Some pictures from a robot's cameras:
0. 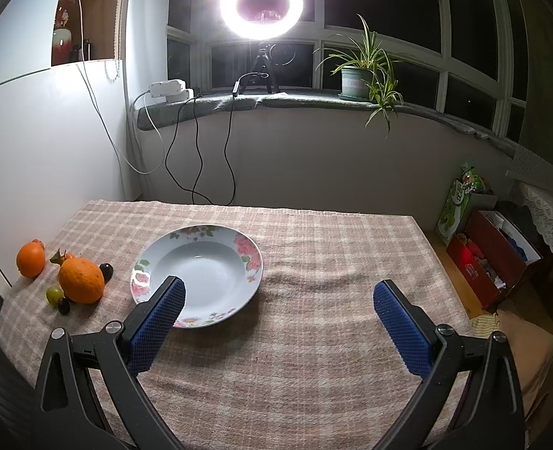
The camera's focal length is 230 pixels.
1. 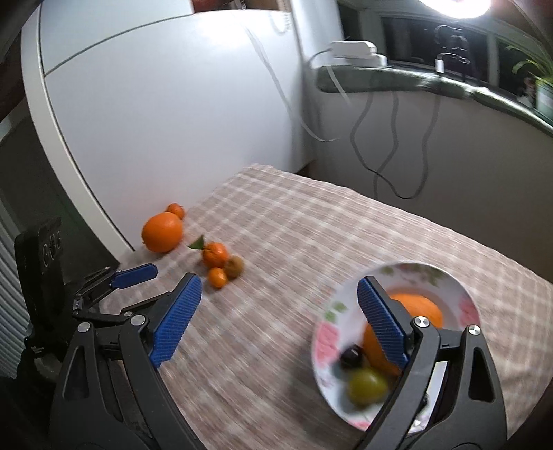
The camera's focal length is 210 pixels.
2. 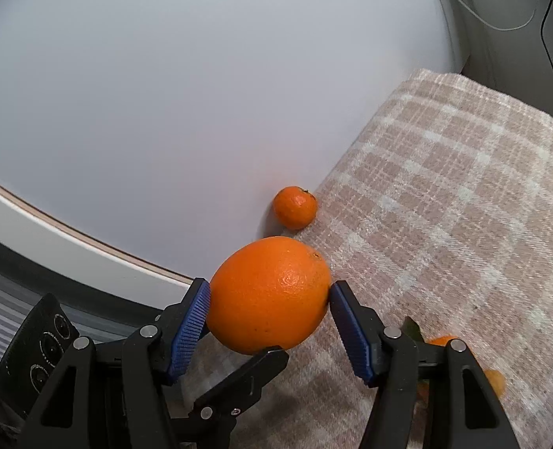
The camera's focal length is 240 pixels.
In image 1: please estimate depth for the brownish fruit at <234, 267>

approx. 266 millimeters

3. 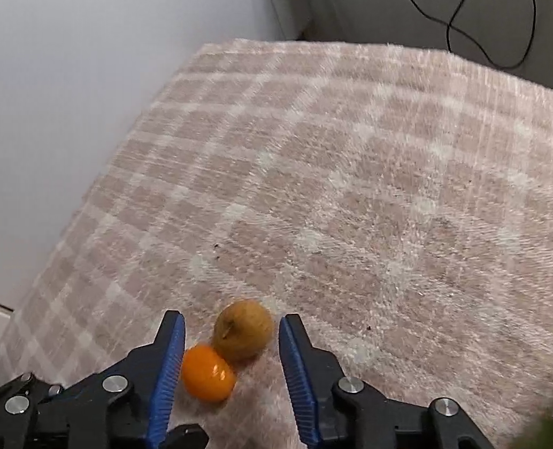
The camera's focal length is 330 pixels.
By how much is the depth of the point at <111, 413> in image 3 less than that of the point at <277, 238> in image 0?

313 millimeters

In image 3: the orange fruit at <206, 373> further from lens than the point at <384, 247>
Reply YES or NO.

NO

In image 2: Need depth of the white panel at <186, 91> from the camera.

approx. 135 millimeters

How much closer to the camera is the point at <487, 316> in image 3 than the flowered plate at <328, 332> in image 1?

52 millimeters

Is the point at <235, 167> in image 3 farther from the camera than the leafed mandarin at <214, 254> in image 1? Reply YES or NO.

NO

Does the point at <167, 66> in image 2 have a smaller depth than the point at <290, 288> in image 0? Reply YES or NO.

YES

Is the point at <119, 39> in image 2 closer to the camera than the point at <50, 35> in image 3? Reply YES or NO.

YES

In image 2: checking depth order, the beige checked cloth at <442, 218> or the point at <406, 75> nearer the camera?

the beige checked cloth at <442, 218>

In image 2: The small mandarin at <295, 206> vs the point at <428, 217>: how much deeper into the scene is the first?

approx. 51 millimeters

